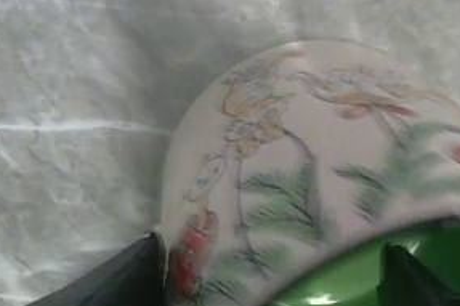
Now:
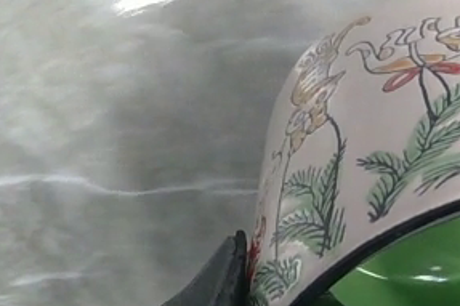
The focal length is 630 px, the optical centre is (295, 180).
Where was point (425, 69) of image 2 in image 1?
moved
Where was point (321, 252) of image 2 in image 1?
moved
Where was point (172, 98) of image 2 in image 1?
[300, 36]
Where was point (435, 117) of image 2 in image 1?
moved
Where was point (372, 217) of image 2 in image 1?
moved
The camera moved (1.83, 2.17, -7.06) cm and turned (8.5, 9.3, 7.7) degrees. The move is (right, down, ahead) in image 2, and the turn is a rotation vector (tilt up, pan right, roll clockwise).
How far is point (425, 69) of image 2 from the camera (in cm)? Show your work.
Same point in image 1: it moved, so can't triangulate
Depth ≈ 11.8 cm
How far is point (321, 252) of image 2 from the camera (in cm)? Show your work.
Same point in image 1: it moved, so can't triangulate
Depth ≈ 9.7 cm
